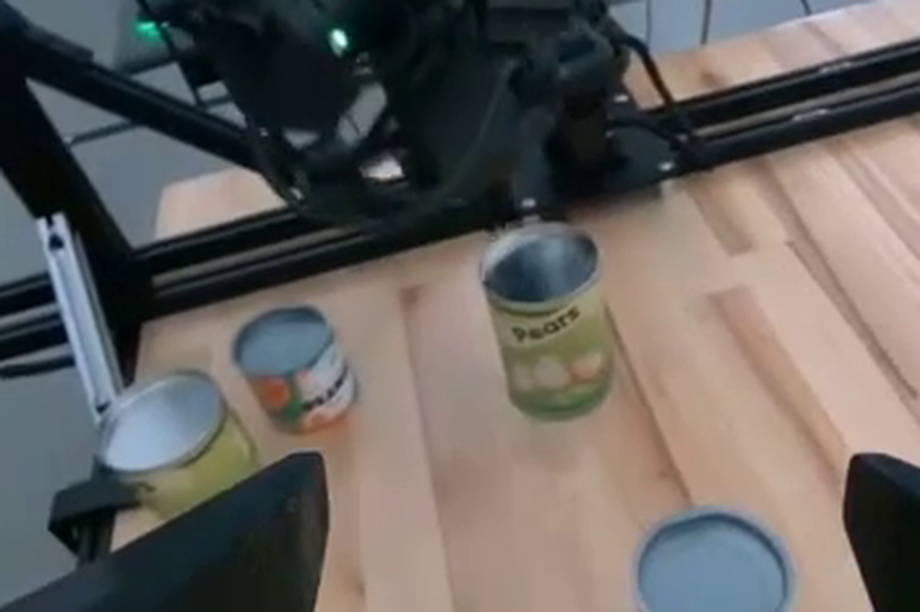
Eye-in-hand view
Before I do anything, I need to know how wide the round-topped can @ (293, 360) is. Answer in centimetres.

5.7

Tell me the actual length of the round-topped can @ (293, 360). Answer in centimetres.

8.3

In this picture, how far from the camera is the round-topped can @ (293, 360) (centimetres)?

51.4

